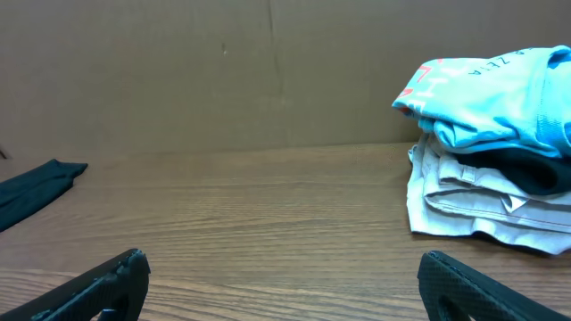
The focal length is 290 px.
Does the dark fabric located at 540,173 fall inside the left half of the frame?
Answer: no
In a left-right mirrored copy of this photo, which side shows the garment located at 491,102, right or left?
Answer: left
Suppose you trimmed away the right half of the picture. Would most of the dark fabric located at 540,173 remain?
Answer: no
